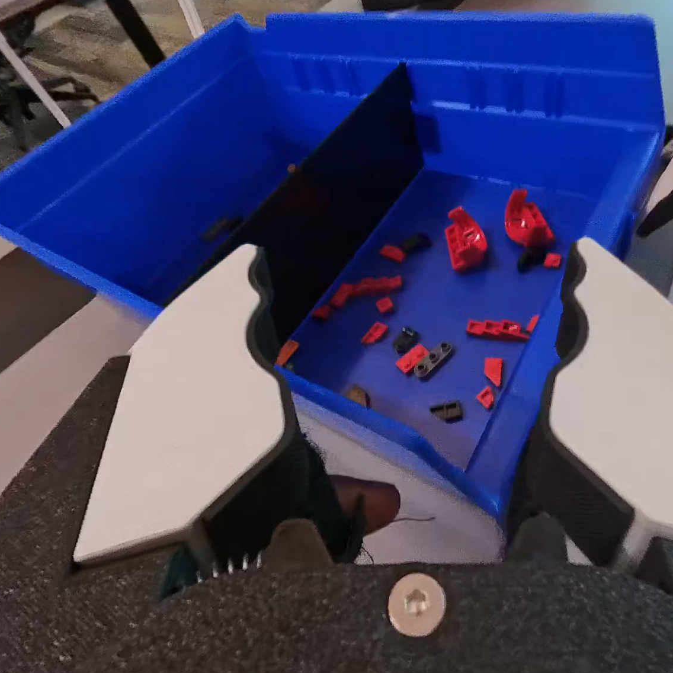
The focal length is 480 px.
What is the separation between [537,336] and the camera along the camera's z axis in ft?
0.56

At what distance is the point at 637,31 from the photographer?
174mm

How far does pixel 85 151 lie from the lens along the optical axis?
0.29m

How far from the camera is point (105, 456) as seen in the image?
80mm

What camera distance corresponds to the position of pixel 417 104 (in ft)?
0.92

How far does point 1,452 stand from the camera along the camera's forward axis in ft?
1.02

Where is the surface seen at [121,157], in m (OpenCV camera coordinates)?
(-0.125, -0.114, 0.307)

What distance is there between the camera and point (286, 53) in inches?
12.52

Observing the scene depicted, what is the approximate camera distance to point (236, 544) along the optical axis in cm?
7.5

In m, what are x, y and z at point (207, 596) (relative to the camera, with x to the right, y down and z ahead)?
(-0.012, 0.027, 0.058)

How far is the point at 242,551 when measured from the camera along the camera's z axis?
7.7cm

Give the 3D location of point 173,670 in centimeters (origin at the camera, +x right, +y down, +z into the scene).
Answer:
(-1.4, 3.1, 5.4)
